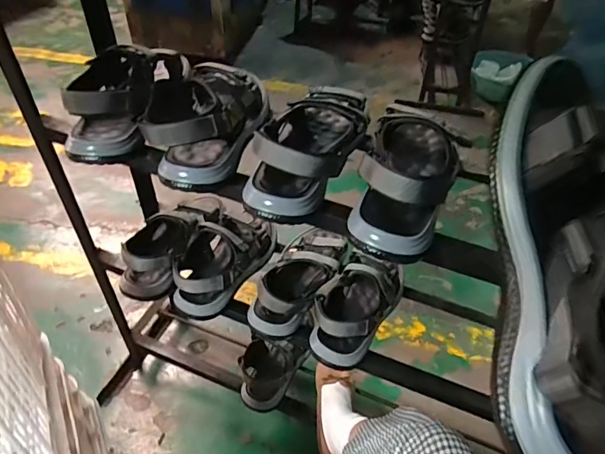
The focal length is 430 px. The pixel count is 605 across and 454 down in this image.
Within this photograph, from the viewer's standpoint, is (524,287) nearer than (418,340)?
Yes

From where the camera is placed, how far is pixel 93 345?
3.774ft

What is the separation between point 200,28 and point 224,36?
0.587 ft

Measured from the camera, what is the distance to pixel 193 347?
3.765ft

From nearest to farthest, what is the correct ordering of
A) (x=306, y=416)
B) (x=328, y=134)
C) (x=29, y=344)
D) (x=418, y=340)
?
(x=328, y=134)
(x=29, y=344)
(x=306, y=416)
(x=418, y=340)

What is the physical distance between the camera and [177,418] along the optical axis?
101.9 centimetres

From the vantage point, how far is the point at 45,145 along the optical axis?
0.665 metres

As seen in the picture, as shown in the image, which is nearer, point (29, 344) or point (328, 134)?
point (328, 134)

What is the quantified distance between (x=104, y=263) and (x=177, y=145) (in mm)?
427

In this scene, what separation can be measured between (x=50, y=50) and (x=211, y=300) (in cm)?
233.3

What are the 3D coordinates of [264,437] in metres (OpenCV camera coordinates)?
(-0.090, 0.494, 1.015)

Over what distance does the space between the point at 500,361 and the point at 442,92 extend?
91.51 inches

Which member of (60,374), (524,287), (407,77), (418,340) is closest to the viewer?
(524,287)

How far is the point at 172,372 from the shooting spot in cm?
110.6

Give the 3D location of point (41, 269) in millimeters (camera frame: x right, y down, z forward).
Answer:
(-787, 127, 1300)

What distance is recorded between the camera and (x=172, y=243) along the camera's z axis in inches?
33.87

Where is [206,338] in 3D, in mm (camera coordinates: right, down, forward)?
(-261, 302, 1167)

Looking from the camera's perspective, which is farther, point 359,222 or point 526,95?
point 359,222

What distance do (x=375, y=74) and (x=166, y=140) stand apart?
215.8 centimetres

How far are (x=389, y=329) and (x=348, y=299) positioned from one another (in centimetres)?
48.9

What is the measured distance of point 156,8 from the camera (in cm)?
209.5

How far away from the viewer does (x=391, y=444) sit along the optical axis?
0.558m

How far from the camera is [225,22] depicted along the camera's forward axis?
2.198 m
